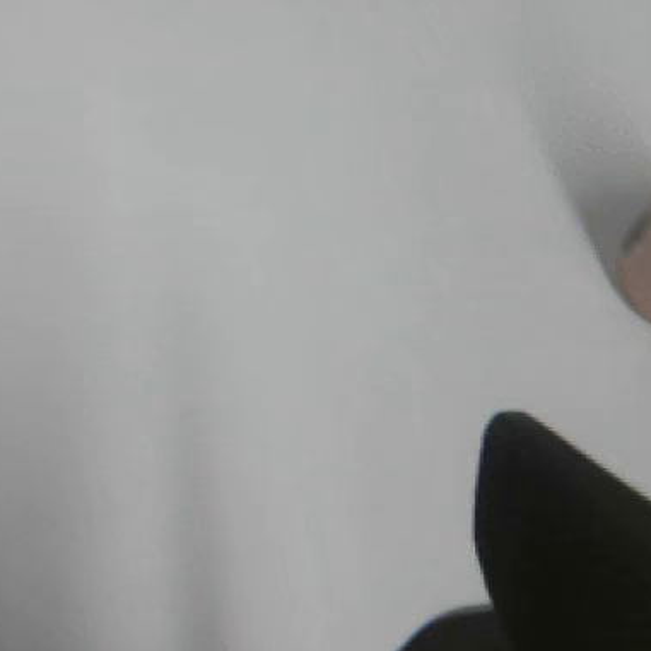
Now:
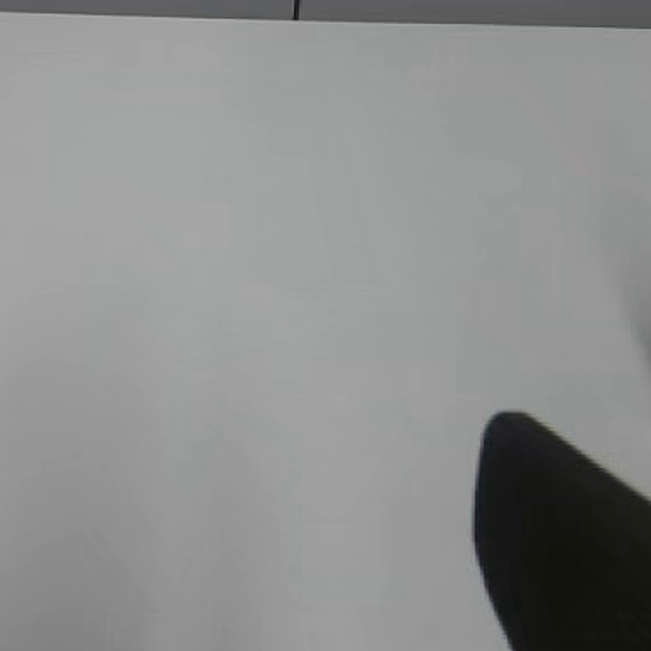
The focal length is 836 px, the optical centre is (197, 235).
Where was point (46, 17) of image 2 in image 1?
out of view
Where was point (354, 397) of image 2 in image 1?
[269, 276]
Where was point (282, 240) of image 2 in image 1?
[182, 109]
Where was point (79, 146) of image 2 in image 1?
out of view
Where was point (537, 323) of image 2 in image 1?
[454, 172]
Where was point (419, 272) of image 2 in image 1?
[330, 129]
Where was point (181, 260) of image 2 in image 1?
[73, 145]
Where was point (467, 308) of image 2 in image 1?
[381, 163]
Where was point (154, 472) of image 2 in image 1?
[63, 385]
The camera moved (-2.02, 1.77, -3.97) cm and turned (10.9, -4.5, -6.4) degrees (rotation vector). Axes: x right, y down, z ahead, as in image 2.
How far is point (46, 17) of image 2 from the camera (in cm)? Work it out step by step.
In image 1: out of view, so can't triangulate
Estimated depth ≈ 70.6 cm
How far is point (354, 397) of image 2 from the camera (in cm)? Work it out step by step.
In image 1: (269, 276)
Lens distortion: small
Without the rotation = (269, 276) rotated by (-10.9, 4.5, 6.4) degrees = (325, 452)
Parallax in y = 452 − 397 = 55 px
Pixels from centre = 452 − 235 = 217 px
Depth = (focal length × move down − pixels from centre × move ahead) ÷ parallax = (836 × 1.77 − 217 × (-3.97)) ÷ 55 = (1479.72 − (-861.49)) ÷ 55 = 2341.21 ÷ 55 = 42.6 cm
